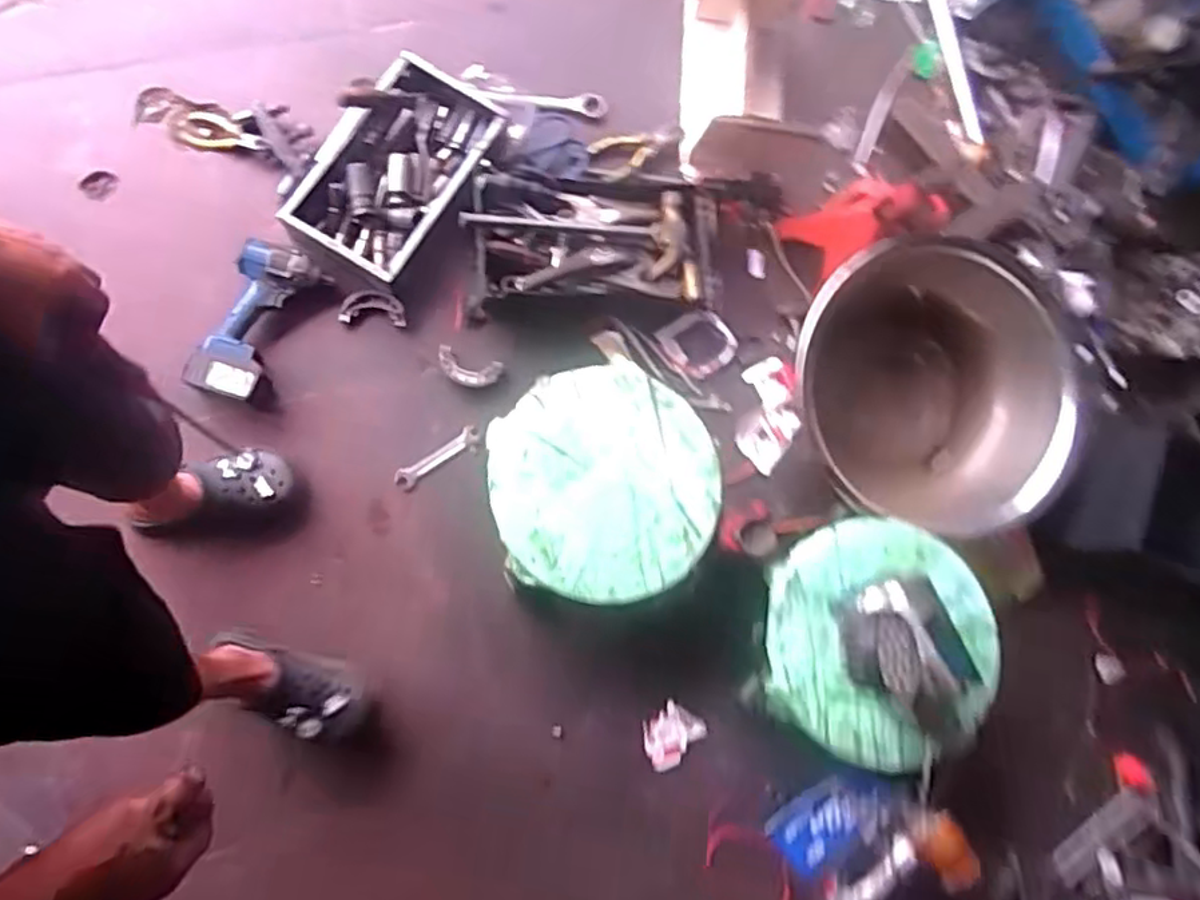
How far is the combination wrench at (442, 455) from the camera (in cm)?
123.7
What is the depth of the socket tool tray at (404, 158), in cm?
131.3
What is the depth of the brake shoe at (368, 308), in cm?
126.2
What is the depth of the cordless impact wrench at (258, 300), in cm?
121.1
